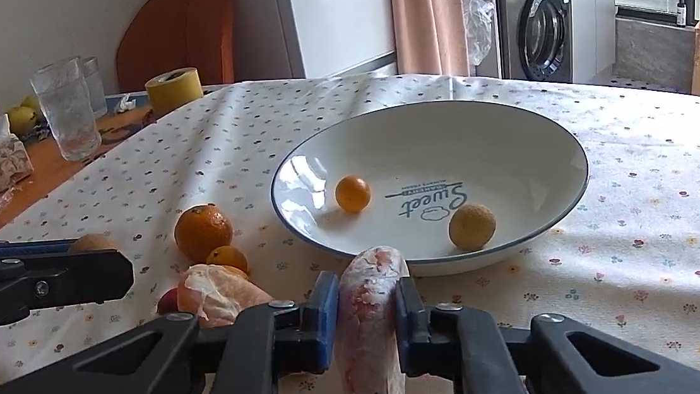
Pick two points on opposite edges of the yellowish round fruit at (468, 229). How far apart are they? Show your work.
True size: about 2.9 cm
Edge pixels: (454, 244), (489, 209)
Apparent size = sqrt((489 - 454)^2 + (244 - 209)^2) = 49 px
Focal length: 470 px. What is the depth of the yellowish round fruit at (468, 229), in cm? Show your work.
Distance from the camera = focal length * true size / apparent size = 470 * 2.9 / 49 = 27.8 cm
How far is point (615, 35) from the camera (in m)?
2.436
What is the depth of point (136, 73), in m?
1.260
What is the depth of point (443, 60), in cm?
137.2
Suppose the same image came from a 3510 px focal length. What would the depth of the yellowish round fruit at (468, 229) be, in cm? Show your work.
Distance from the camera = focal length * true size / apparent size = 3510 * 2.9 / 49 = 207.7 cm
